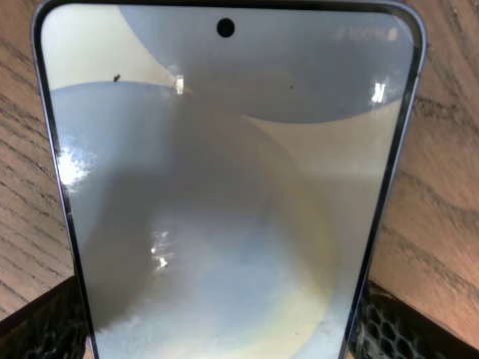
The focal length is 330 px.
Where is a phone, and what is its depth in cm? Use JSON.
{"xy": [228, 104], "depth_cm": 6.5}
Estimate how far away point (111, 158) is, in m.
0.069
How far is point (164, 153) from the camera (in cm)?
6.8
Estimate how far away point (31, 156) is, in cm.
7.9
